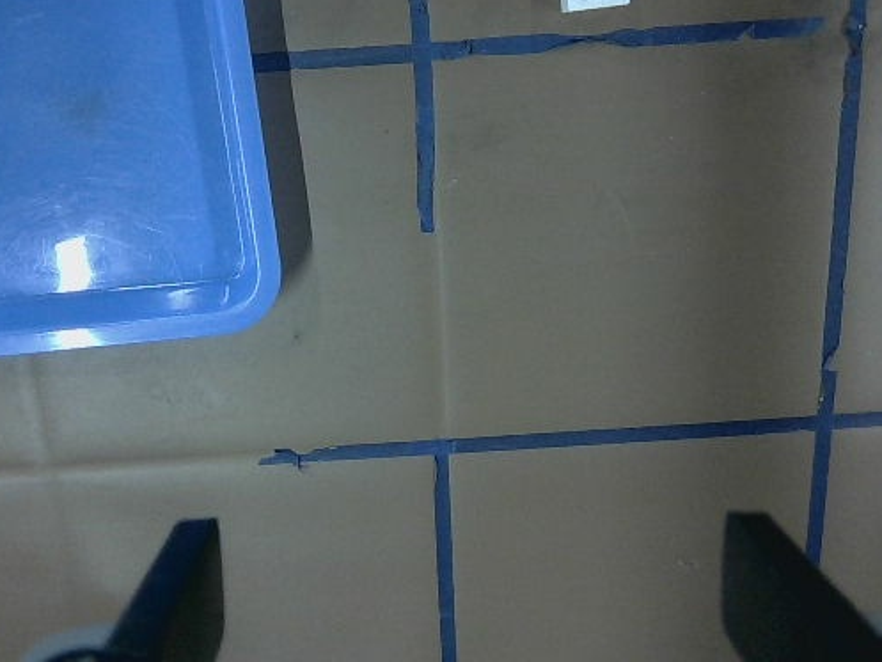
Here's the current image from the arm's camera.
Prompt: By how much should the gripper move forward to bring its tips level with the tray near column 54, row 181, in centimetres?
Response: 30.9

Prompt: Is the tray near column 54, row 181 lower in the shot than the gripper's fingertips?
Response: no

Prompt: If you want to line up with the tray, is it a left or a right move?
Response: left

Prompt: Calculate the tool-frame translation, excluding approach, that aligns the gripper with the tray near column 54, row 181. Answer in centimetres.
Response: left 21.2 and up 6.0

